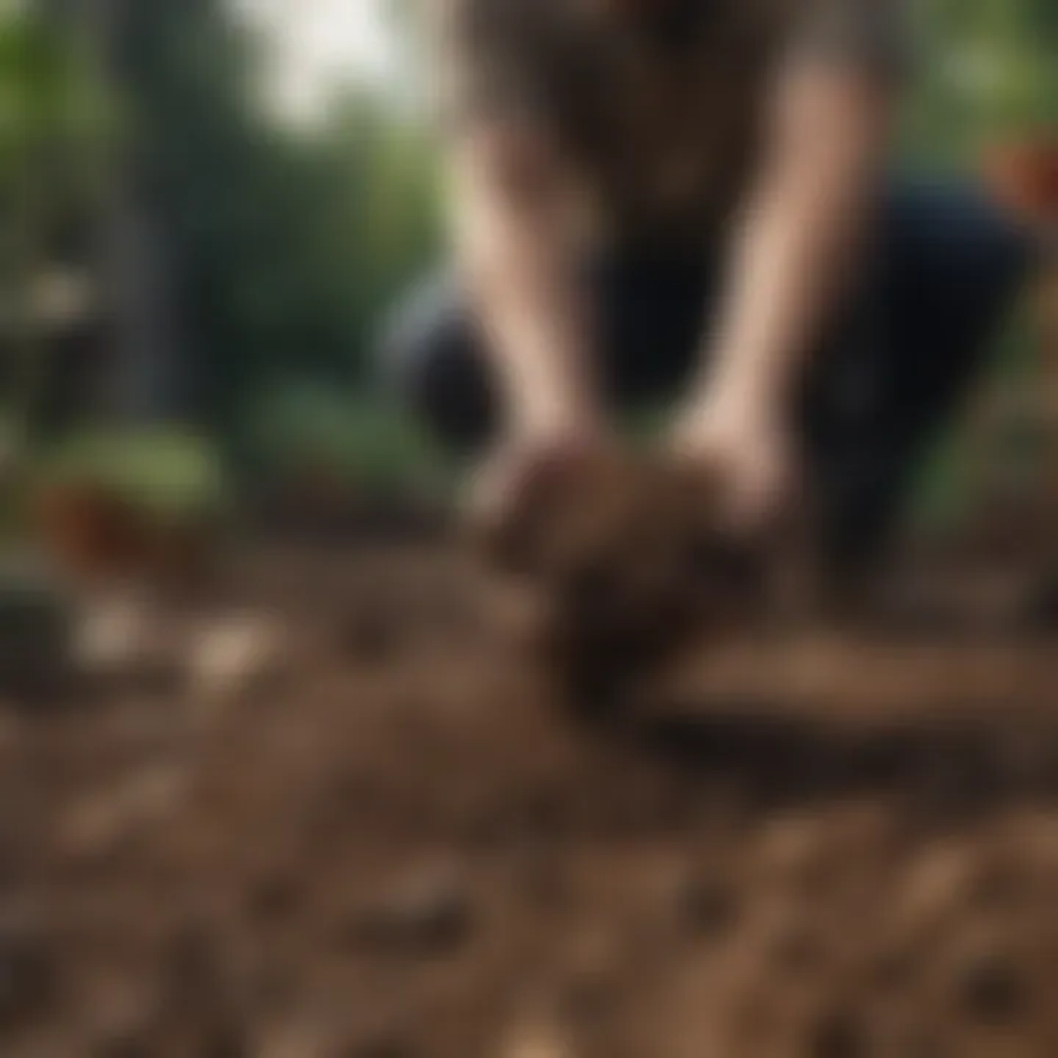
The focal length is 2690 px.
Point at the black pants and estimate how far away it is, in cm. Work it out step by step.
Location: (844, 384)
Opposite edges: (385, 375), (994, 331)
Apparent span = sqrt((994 - 385)^2 + (375 - 331)^2) = 611 px
True span ≈ 53.9 cm
Distance = focal length * true span / apparent span = 2690 * 53.9 / 611 = 237.3 cm
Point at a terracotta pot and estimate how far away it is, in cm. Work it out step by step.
Location: (115, 537)
Opposite edges: (36, 513), (204, 562)
Apparent span = sqrt((204 - 36)^2 + (562 - 513)^2) = 175 px
True span ≈ 15.4 cm
Distance = focal length * true span / apparent span = 2690 * 15.4 / 175 = 236.7 cm
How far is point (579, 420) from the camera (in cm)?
230.3
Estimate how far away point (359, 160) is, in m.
2.337
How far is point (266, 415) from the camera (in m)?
2.343
